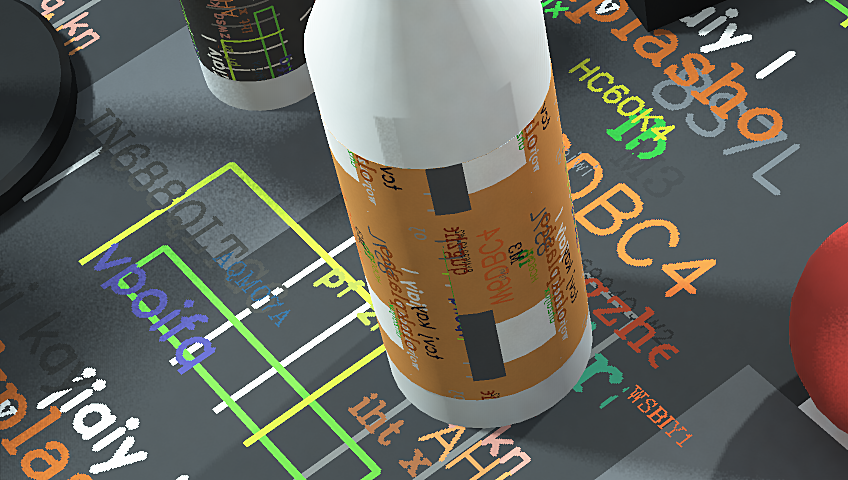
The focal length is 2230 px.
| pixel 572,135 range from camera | 0.751 m |
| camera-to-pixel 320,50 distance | 0.583 m |
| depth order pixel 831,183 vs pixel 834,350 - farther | pixel 831,183 |
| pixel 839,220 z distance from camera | 0.711 m |
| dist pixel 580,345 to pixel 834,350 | 0.091 m |
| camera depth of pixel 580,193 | 0.734 m |
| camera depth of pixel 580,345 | 0.679 m |
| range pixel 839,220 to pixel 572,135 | 0.096 m |
